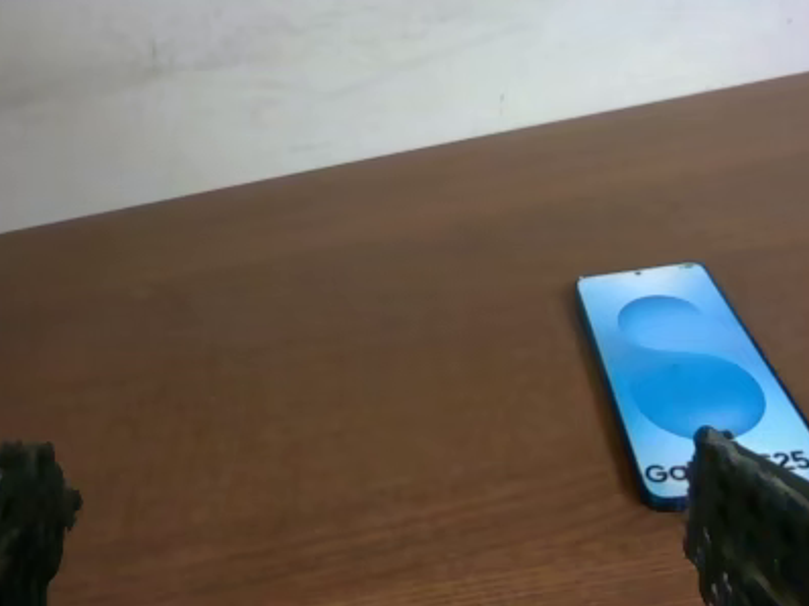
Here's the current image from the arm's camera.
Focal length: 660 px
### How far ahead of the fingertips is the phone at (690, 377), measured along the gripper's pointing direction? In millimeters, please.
182 millimeters

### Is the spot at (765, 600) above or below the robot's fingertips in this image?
below

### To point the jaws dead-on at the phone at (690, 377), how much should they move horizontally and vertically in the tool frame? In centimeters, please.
14.7 centimeters to the right, then 12.3 centimeters down

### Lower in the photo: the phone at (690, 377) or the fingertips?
the fingertips

